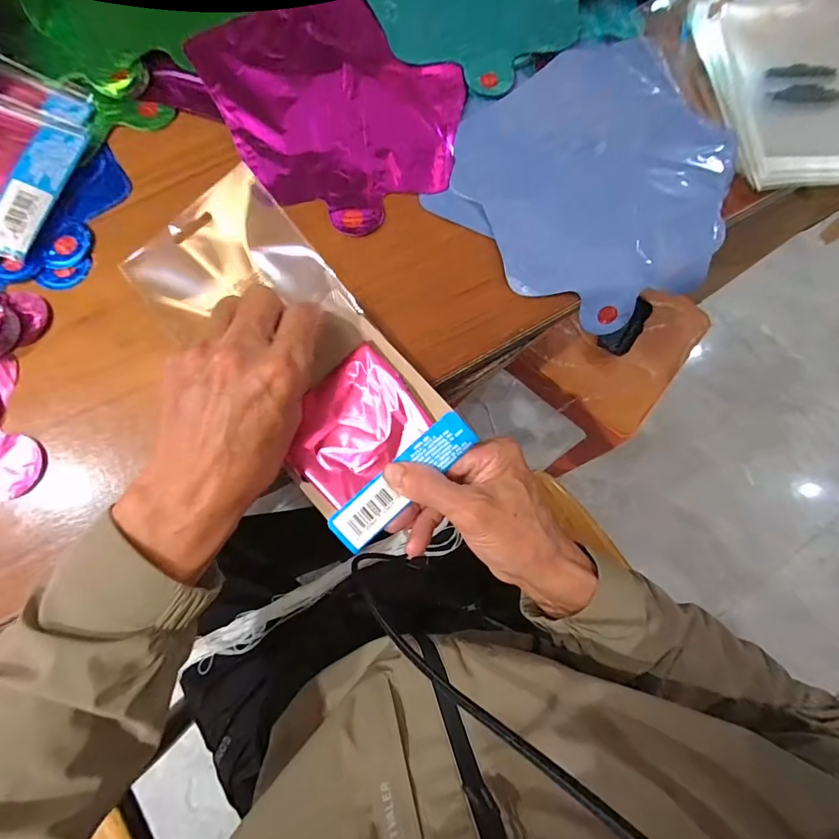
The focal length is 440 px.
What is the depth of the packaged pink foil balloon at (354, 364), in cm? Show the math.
Edge pixels: (169, 225), (409, 504)
Physical span ~ 25.9 cm
Apparent span = sqrt((409 - 169)**2 + (504 - 225)**2) = 368 px
Distance from the camera = focal length * physical span / apparent span = 440 * 25.9 / 368 = 31.0 cm
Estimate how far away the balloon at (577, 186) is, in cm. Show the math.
Edge pixels: (491, 99), (695, 289)
Physical span ~ 23.5 cm
Apparent span = sqrt((695 - 491)**2 + (289 - 99)**2) = 279 px
Distance from the camera = focal length * physical span / apparent span = 440 * 23.5 / 279 = 37.1 cm
